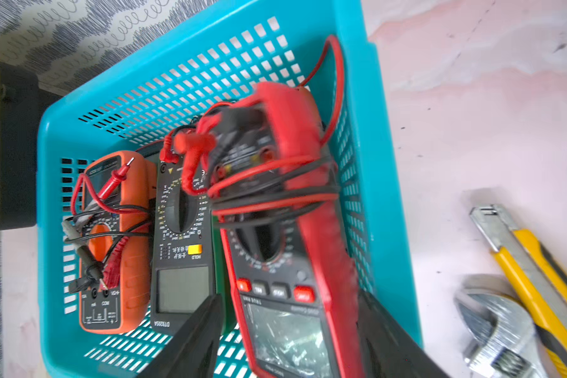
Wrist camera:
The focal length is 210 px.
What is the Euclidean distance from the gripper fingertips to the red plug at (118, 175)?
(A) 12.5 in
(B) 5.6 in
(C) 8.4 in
(C) 8.4 in

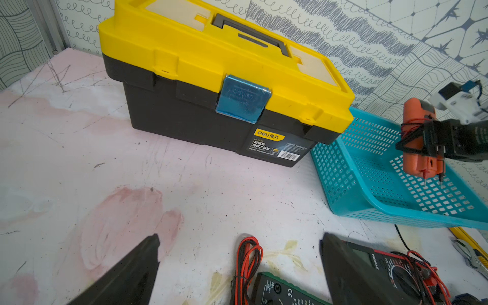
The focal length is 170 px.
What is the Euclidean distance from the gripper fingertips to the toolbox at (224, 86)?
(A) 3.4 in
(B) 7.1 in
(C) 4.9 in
(B) 7.1 in

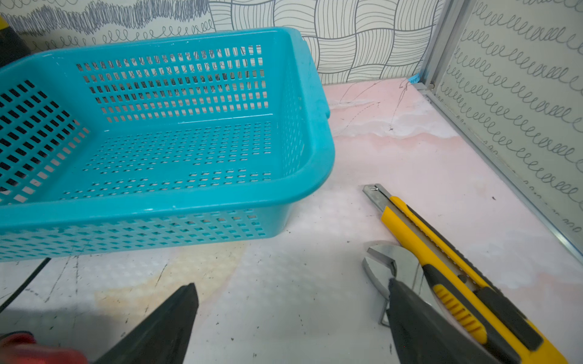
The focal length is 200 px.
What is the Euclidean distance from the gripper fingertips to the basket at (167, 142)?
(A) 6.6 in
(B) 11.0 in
(B) 11.0 in

